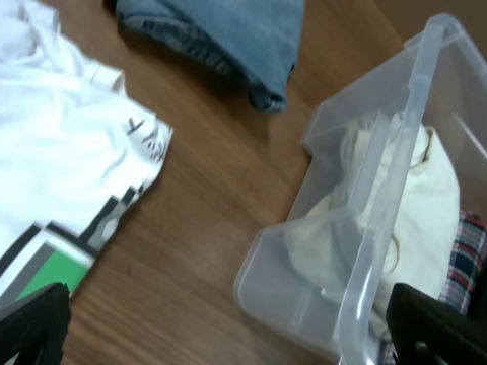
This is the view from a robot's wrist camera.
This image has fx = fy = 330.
Question: A vertical line starts at the photo's centre and slides sideways. To reach a side edge without ever crossing the white garment seen at (32, 141), which way should it slide, right or left?
Answer: right

Question: If the robot shifts sideways to the camera's left, does it go toward or away from the plaid shirt seen at (472, 248)?
Answer: away from

Question: With x increasing rightward, is the step dx from the white garment seen at (32, 141) to the image centre positive?
Answer: yes

